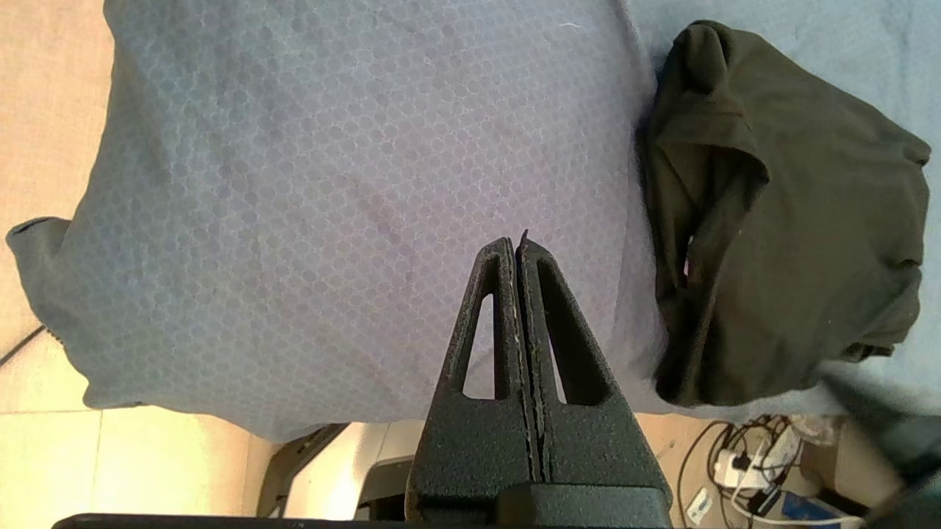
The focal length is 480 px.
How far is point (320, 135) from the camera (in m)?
0.23
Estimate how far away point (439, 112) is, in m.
0.25
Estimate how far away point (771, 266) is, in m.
0.33
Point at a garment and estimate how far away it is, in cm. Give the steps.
Location: (794, 221)
Opposite edges: (784, 54), (784, 392)
Span in pixels = 392 − 54 = 338 px
Physical span ≈ 24.9 cm
Depth = focal length × physical span ÷ span in pixels = 480 × 24.9 ÷ 338 = 35.4 cm
